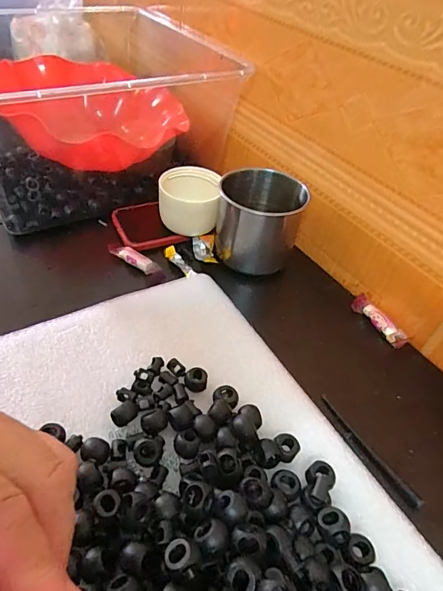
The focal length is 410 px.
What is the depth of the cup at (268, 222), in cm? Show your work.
Endpoints: (261, 168), (261, 277)
Real size ≈ 10.8 cm
Apparent size = 277 - 168 = 109 px
Distance = focal length × real size / apparent size = 410 × 10.8 / 109 = 40.6 cm
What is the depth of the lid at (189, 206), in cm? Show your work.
Endpoints: (191, 166), (191, 237)
Real size ≈ 7.6 cm
Apparent size = 237 - 166 = 71 px
Distance = focal length × real size / apparent size = 410 × 7.6 / 71 = 43.9 cm
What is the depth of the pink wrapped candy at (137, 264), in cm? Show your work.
Endpoints: (111, 245), (164, 280)
Real size ≈ 6.2 cm
Apparent size = √((164 - 111)² + (280 - 245)²) = 64 px
Distance = focal length × real size / apparent size = 410 × 6.2 / 64 = 39.7 cm
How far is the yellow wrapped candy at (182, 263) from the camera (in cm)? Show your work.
Endpoints: (166, 247), (190, 277)
Real size ≈ 3.8 cm
Apparent size = √((190 - 166)² + (277 - 247)²) = 38 px
Distance = focal length × real size / apparent size = 410 × 3.8 / 38 = 41.0 cm
